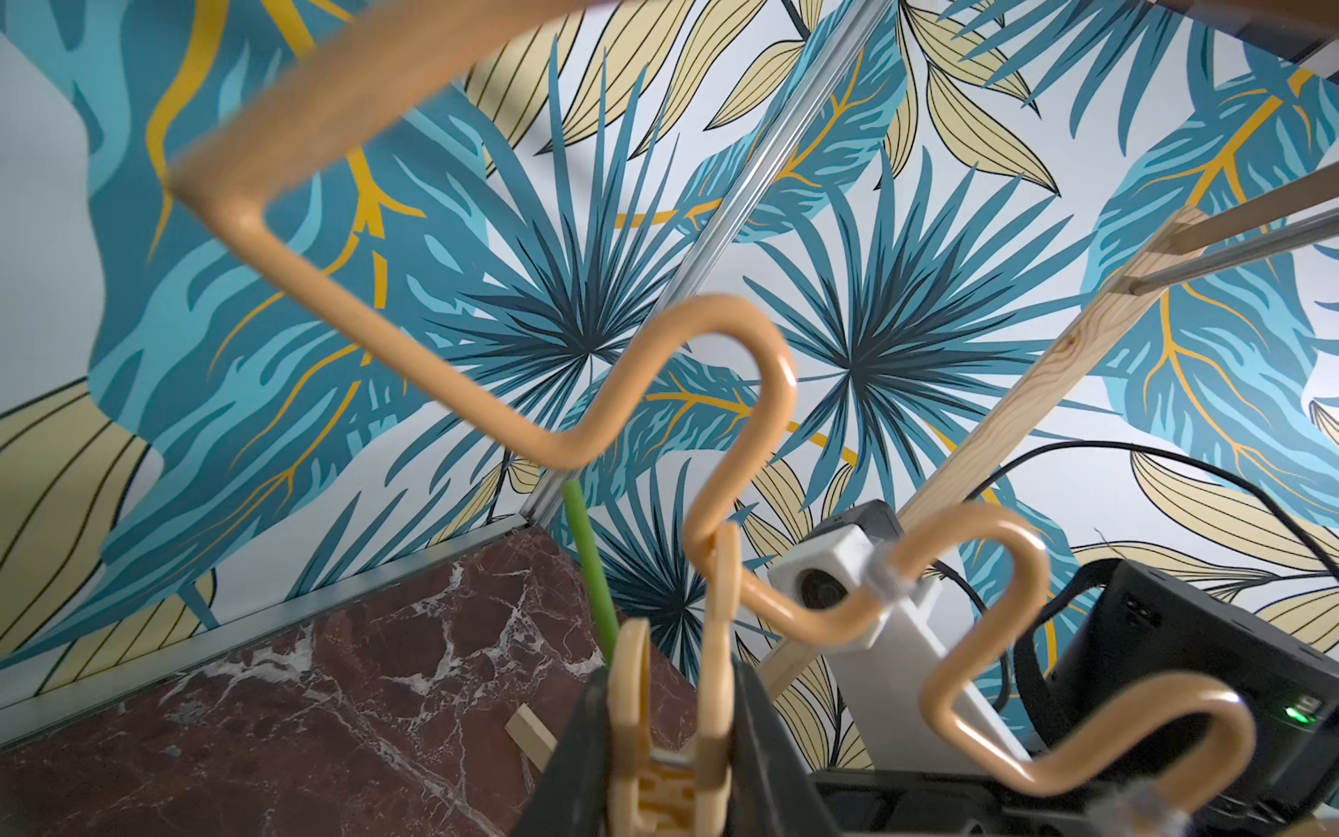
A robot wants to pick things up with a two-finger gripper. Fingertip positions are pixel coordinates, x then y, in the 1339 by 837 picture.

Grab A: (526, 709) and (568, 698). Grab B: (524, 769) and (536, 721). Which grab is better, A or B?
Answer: B

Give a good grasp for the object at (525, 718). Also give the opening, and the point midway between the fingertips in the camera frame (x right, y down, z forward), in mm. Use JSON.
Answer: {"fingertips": [[496, 711], [549, 769]], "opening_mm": 70, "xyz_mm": [-135, 280, 433]}

